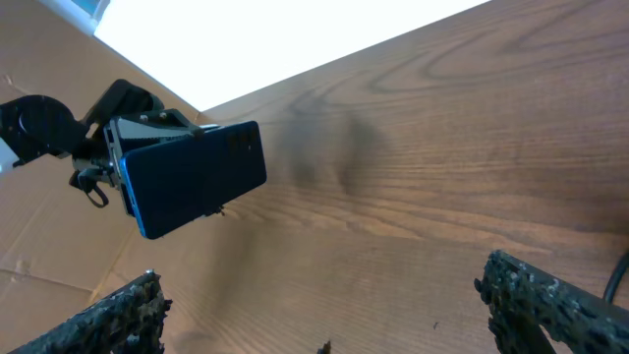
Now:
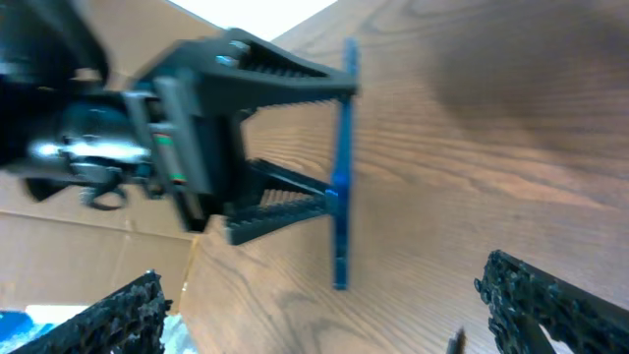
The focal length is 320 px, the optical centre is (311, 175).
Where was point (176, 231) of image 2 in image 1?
[74, 279]
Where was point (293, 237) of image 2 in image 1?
[200, 280]
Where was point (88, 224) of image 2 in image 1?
out of view
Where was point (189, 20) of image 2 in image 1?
[138, 76]
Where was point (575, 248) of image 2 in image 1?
[405, 268]
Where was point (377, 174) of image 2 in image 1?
[282, 220]
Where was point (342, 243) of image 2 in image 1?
moved
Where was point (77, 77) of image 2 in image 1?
moved
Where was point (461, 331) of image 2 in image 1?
[328, 343]
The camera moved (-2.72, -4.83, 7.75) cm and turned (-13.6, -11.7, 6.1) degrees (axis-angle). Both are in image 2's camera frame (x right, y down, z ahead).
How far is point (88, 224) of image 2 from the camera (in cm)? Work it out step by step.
Same point in image 1: out of view, so can't triangulate
Depth ≈ 78.1 cm
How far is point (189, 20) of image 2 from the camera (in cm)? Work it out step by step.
Same point in image 1: (138, 76)
Lens distortion: small
Without the rotation = (138, 76) rotated by (13.6, 11.7, -6.1) degrees = (190, 15)
Parallax in y = 15 − 20 = -5 px, too small to triangulate
Depth ≈ 84.5 cm
